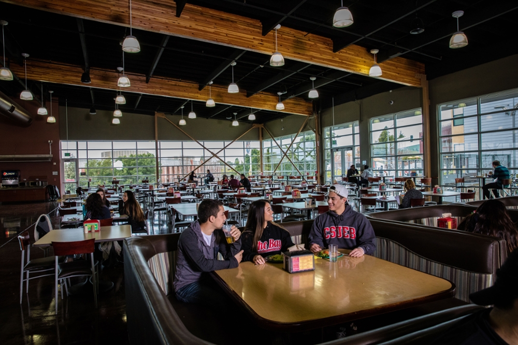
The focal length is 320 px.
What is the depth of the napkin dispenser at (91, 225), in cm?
369.5
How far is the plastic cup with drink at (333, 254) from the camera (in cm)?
226.0
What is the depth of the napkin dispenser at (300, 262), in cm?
203.3
